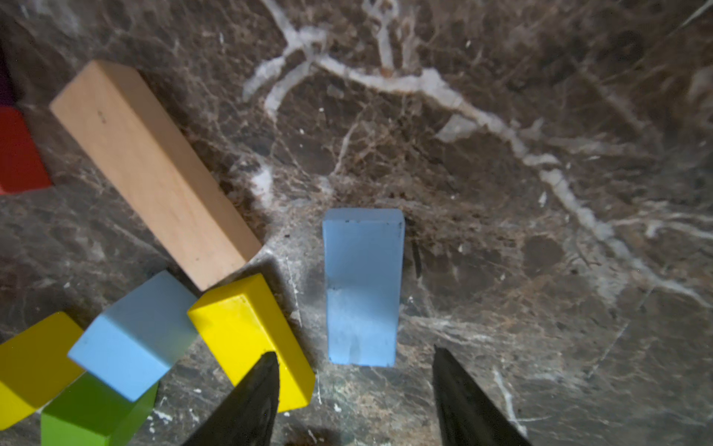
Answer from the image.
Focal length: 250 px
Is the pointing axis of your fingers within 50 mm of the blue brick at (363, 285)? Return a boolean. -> True
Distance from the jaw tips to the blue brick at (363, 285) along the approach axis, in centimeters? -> About 1.1 cm along the axis.
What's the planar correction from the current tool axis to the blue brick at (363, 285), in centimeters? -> It's 0.2 cm to the right and 2.6 cm up in the gripper's frame.
